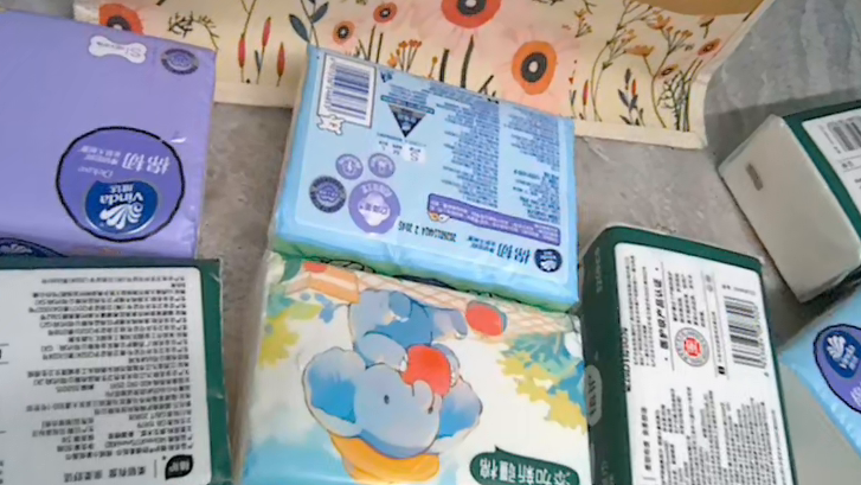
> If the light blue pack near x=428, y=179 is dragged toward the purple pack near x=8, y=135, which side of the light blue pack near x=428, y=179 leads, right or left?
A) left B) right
A)
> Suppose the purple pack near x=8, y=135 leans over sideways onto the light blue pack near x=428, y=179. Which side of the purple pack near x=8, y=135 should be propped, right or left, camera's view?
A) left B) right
B)
